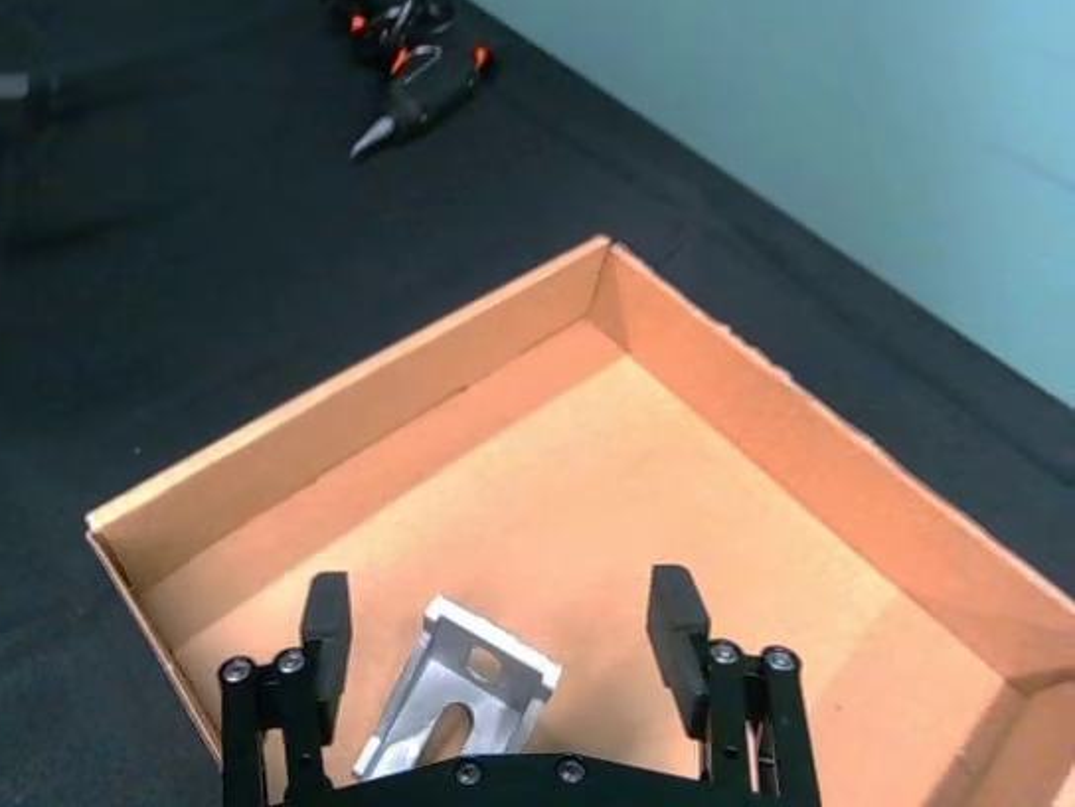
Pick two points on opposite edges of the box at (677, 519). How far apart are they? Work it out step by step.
Actual span ≈ 24.5 cm
Edge pixels: (126, 493), (987, 534)
Apparent span = √((987 - 126)² + (534 - 493)²) = 862 px
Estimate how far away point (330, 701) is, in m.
0.134
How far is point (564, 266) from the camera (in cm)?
28.0
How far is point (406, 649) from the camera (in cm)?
22.4
